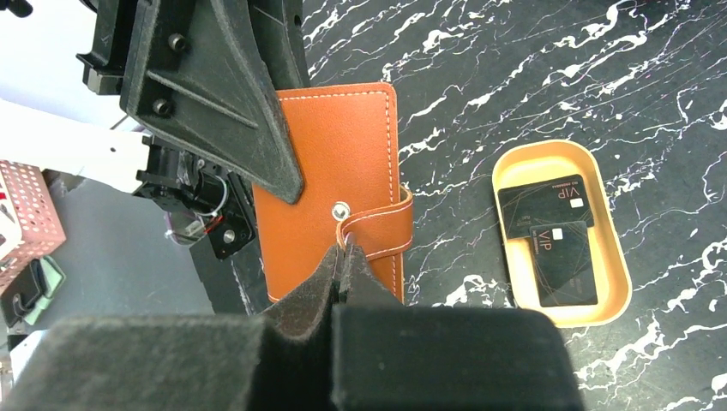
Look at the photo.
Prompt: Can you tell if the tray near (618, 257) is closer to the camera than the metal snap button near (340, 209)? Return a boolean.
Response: False

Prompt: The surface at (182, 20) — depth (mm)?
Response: Approx. 147 mm

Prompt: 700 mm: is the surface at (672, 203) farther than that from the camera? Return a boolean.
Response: False

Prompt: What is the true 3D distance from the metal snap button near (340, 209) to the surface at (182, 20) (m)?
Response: Approx. 0.099 m

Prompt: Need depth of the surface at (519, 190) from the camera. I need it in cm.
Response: Approx. 40.8 cm

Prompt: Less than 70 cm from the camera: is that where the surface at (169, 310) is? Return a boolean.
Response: True

